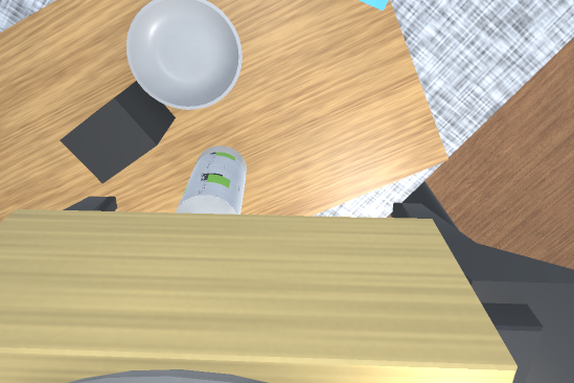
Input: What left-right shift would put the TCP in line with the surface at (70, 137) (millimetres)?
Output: Best guess: 166 millimetres left.
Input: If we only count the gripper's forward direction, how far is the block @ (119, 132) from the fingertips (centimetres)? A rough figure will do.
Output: 19 centimetres along the approach axis.
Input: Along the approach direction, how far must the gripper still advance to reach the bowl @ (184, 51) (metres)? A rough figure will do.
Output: 0.25 metres.
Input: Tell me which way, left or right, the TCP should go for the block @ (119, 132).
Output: Hmm, left.
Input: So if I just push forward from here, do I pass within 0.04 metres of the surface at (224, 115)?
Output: No
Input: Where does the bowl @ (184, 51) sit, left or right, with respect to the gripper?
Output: For the bowl @ (184, 51), it's left.
